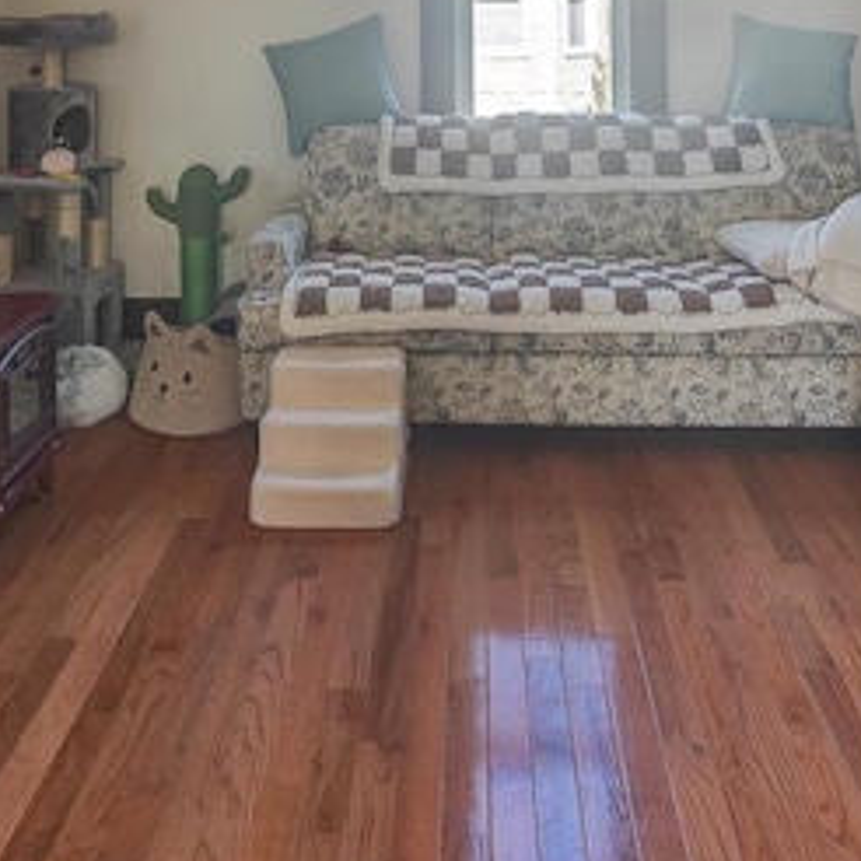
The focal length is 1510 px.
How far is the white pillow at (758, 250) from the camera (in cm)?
467.4
